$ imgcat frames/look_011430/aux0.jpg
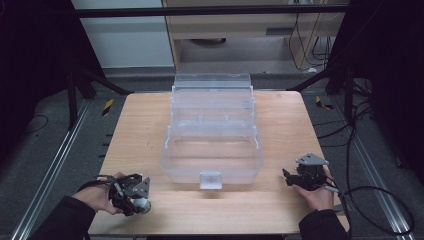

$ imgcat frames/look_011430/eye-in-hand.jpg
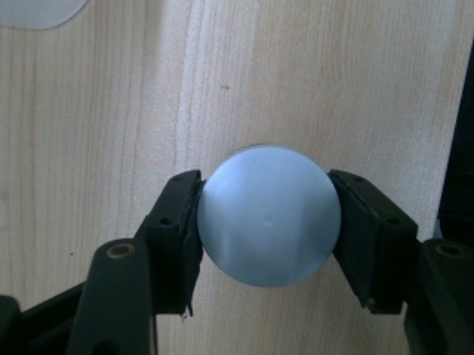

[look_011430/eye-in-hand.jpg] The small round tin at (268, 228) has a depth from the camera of 8.6 cm.
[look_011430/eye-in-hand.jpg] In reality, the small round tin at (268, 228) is 3.9 cm wide.
